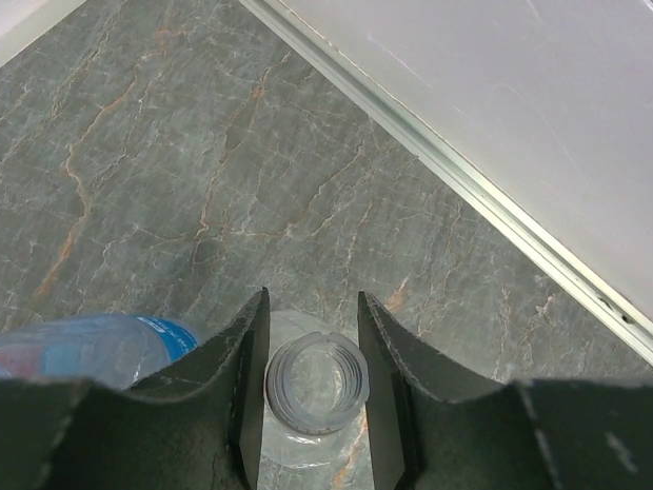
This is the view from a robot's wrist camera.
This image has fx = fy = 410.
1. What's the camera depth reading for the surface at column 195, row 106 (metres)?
The depth is 0.346 m.
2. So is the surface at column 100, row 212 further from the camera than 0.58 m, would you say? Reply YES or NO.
NO
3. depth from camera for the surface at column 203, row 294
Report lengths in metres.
0.319 m.
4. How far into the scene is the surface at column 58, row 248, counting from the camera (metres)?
Maybe 0.315 m.
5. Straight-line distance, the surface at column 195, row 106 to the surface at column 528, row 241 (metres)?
They're about 0.308 m apart.
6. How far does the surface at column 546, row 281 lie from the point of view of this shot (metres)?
0.345 m from the camera.
